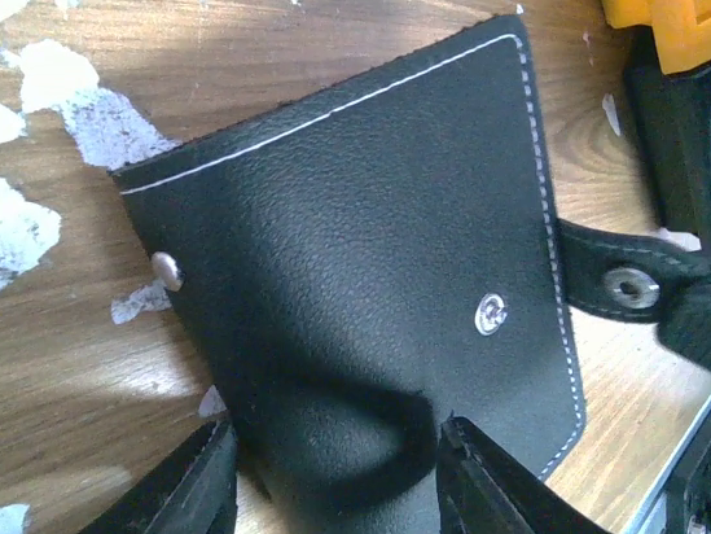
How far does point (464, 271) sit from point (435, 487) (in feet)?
0.147

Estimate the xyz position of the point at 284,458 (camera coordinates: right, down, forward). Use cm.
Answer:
(-1.3, 3.4, 8.9)

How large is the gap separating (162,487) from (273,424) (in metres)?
0.023

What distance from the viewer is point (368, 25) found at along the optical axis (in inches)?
4.58

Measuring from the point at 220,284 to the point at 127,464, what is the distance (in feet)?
0.122

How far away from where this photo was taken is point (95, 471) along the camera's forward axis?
0.080 meters

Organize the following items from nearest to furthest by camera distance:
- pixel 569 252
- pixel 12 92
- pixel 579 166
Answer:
pixel 12 92
pixel 569 252
pixel 579 166

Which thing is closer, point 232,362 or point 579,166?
point 232,362

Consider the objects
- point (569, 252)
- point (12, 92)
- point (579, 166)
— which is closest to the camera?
point (12, 92)

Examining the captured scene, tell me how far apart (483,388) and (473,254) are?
30 mm

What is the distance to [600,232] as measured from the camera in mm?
105

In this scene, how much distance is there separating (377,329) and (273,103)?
49 mm

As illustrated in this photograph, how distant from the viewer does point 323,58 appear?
108mm

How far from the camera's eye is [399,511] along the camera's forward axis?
10.0 centimetres

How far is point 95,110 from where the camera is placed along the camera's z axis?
7.7cm

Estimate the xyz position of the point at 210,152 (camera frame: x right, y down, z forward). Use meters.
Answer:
(-0.020, -0.016, 0.070)

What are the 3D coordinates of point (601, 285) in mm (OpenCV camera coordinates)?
(50, 4, 106)

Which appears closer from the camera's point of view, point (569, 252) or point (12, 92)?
point (12, 92)

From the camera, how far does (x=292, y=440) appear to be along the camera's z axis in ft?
0.288

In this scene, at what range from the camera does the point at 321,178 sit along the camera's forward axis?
3.06 inches

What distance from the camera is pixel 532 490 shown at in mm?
65

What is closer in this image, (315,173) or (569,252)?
(315,173)

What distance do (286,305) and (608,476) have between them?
0.231 metres
